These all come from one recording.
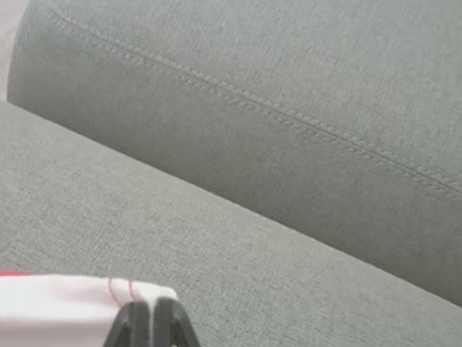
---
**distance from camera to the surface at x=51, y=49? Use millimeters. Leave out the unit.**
457

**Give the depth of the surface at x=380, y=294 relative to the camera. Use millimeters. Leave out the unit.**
276

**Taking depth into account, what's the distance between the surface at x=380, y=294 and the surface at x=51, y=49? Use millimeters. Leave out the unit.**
352

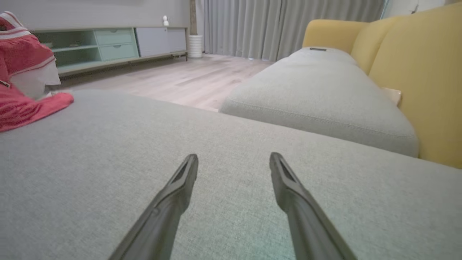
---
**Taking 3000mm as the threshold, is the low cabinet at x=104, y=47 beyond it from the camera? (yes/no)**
No.

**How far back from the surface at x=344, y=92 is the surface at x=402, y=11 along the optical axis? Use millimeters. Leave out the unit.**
1108

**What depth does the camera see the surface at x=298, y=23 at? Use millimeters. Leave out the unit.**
3009

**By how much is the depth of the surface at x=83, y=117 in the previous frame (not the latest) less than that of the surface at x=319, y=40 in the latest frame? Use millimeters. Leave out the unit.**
1844

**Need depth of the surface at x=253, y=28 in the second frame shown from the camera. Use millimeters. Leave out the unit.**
3323

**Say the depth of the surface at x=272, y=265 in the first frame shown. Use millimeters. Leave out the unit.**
269

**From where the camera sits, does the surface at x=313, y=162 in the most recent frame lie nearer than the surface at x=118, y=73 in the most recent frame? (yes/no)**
Yes.

